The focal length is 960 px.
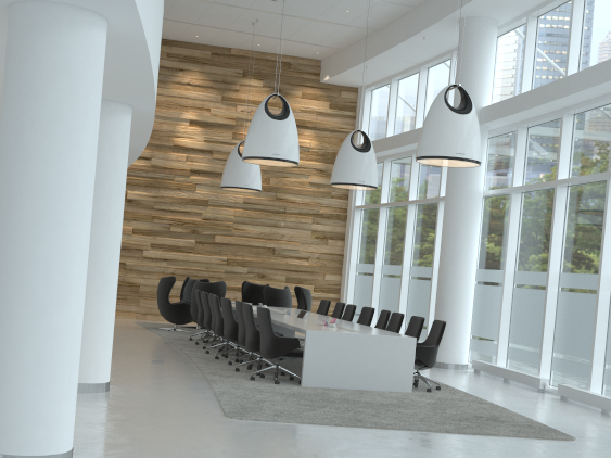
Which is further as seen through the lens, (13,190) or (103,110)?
(103,110)

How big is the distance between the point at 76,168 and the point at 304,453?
2991mm

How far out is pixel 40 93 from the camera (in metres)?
6.40

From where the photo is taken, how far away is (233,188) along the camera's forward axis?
2019cm

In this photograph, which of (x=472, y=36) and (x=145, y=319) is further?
(x=145, y=319)

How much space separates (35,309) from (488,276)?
11.9 meters

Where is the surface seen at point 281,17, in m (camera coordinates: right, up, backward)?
(-0.50, 4.38, -20.36)

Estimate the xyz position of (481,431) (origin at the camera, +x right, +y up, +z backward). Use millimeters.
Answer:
(1792, -2062, -9692)

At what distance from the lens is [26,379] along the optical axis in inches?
249

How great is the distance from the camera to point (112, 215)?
1026 cm

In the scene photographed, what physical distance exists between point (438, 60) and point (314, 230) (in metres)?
5.72

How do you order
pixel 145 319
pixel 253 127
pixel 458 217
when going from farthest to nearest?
1. pixel 145 319
2. pixel 458 217
3. pixel 253 127

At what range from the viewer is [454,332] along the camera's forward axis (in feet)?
54.8

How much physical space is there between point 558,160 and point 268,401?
261 inches

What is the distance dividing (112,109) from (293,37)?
12.2m

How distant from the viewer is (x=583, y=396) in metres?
12.7

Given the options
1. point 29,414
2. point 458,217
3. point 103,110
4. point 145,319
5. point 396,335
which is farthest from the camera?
point 145,319

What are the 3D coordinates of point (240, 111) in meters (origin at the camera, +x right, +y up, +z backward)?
(-1.58, 2.84, -23.53)

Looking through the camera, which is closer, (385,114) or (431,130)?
(431,130)

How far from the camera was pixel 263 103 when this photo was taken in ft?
48.2

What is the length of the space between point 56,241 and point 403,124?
53.1 ft

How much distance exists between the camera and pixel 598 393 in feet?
42.7

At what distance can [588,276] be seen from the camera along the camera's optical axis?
13.7m
